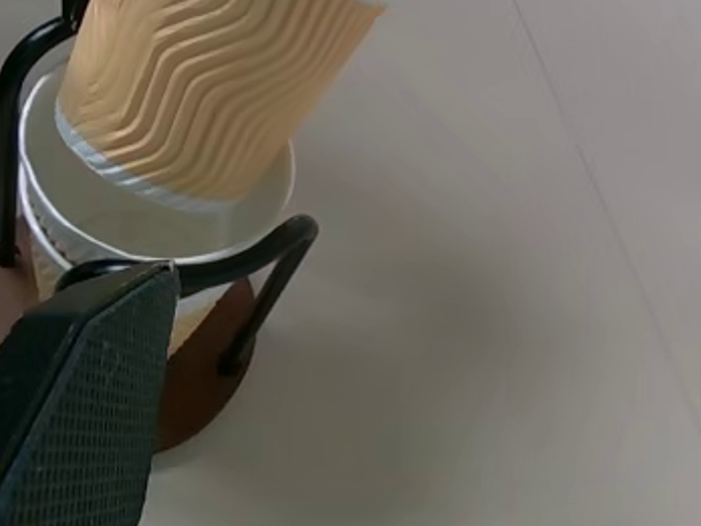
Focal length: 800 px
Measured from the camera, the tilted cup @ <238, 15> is 16.5 cm away.
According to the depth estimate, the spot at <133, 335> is 9.0 cm from the camera.
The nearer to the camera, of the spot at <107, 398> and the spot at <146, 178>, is the spot at <107, 398>.
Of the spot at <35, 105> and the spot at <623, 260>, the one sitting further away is the spot at <623, 260>.
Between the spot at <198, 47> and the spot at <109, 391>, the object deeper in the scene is the spot at <198, 47>.
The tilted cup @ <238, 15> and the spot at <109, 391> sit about 10.6 cm from each other.
